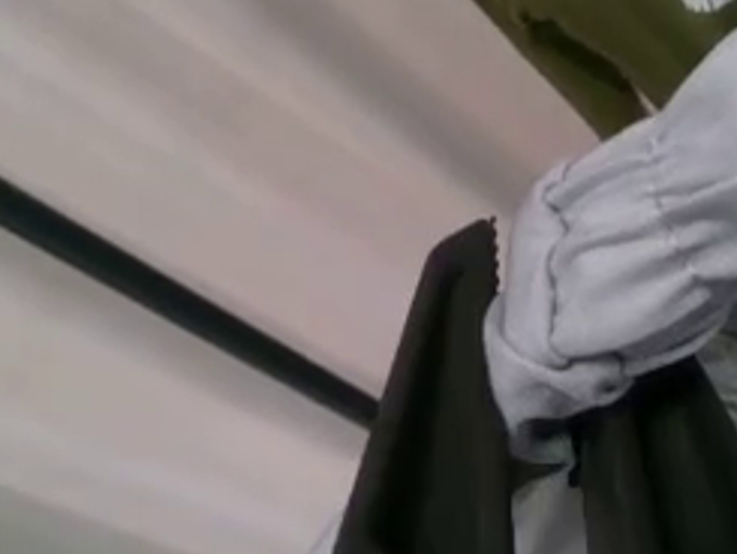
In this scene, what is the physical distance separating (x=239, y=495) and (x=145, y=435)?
0.678 ft

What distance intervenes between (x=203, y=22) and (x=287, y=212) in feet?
0.937

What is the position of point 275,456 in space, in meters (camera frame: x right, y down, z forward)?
(-0.138, 0.272, 1.493)

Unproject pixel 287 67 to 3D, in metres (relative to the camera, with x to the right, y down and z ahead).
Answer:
(-0.099, -0.261, 1.231)

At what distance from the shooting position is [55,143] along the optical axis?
3.942 ft

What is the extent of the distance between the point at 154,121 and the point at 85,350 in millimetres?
309

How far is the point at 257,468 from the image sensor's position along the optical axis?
4.942ft

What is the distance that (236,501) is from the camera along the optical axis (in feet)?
5.032

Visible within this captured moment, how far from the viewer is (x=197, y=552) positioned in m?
1.564

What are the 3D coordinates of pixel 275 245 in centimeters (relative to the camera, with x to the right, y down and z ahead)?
(-12.6, -4.3, 136.7)

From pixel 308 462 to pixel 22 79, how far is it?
0.701m

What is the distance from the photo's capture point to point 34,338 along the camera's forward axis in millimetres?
1257

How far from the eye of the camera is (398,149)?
133.1cm

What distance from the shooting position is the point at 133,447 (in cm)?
141.2

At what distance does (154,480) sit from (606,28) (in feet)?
3.511

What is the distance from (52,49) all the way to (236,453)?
2.096ft

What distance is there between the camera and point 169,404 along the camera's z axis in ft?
4.525

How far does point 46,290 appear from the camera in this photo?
1.220 meters
